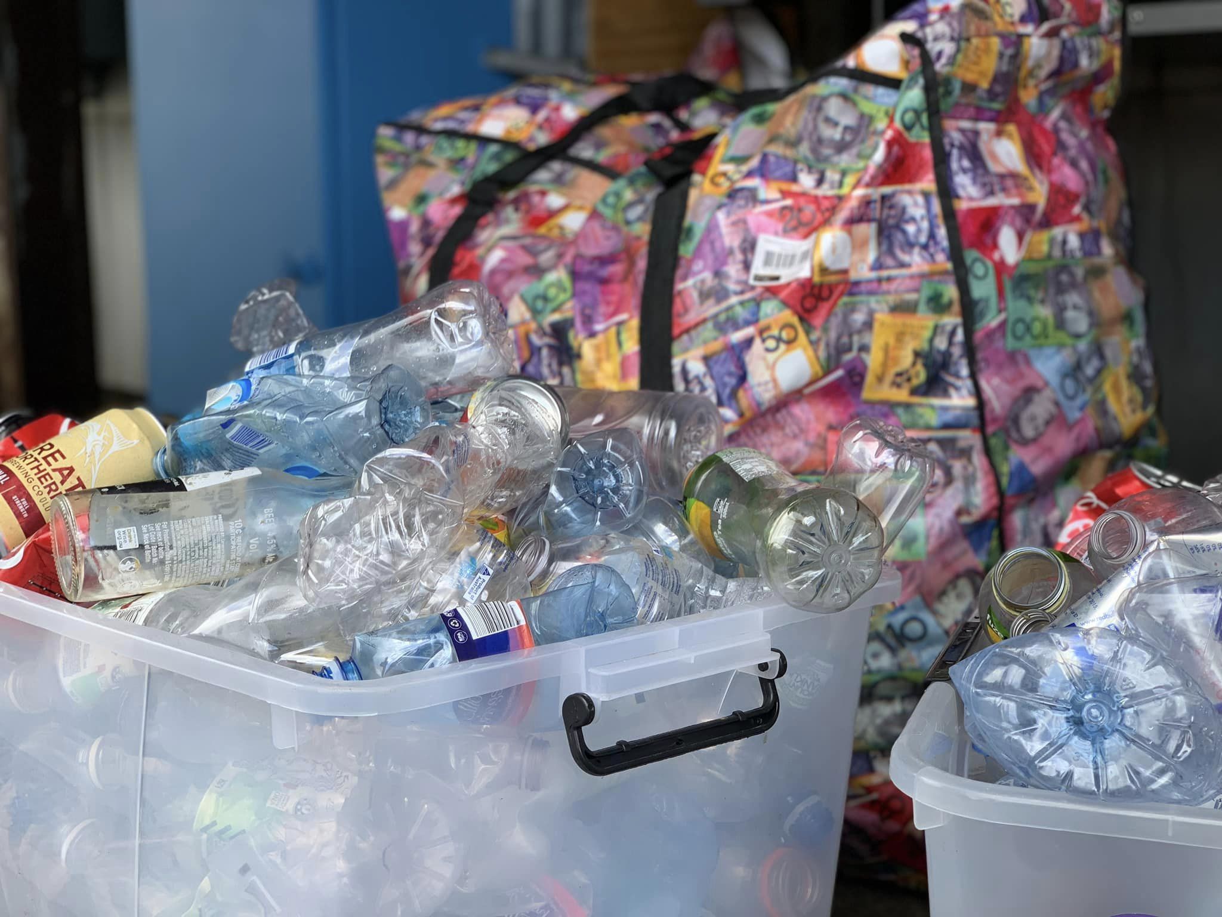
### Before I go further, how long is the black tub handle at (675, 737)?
0.13 m

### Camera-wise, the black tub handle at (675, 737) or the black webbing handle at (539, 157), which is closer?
the black tub handle

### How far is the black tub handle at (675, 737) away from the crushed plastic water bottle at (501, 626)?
0.13 m

